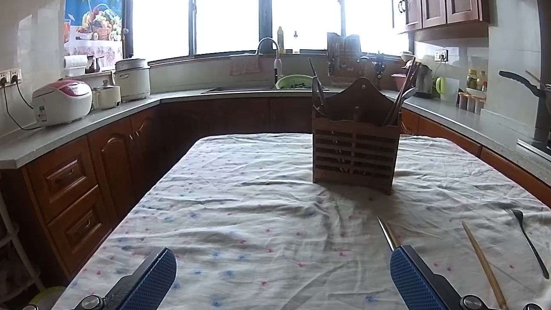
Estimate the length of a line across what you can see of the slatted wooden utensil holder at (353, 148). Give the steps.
Actual size ≈ 14.4 cm
Edge pixels: (312, 125), (399, 139)
Size in the image = √((399 − 312)² + (139 − 125)²) = 88 px
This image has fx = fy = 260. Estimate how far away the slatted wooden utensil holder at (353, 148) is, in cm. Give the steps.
Distance = focal length × actual size / size in the image = 260 × 14.4 / 88 = 42.5 cm
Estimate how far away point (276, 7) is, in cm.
195.5
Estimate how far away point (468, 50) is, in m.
1.221
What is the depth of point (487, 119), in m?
0.892
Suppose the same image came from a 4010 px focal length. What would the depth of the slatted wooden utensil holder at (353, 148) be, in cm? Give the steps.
Distance = focal length × actual size / size in the image = 4010 × 14.4 / 88 = 656.2 cm
